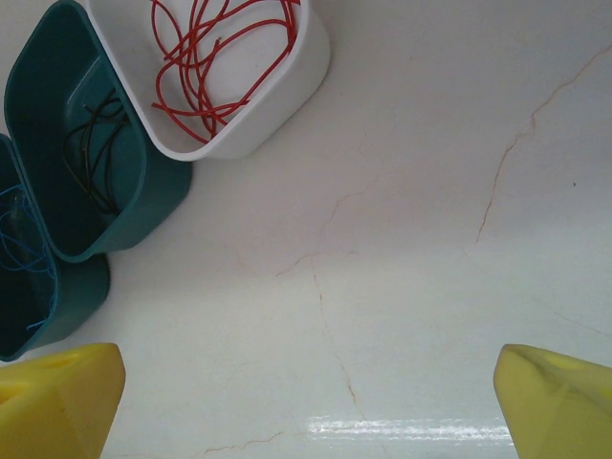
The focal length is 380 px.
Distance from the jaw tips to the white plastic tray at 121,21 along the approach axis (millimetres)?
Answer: Estimated 348mm.
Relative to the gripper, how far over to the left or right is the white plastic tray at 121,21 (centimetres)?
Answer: My estimate is 18.4cm left.
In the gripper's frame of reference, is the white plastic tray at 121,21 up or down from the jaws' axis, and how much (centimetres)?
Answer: It's 9.1cm up in the gripper's frame.
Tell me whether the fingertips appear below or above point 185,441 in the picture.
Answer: In the picture, the fingertips are above point 185,441.
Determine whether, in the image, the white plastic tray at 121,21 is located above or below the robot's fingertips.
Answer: The white plastic tray at 121,21 appears above the robot's fingertips in the image.
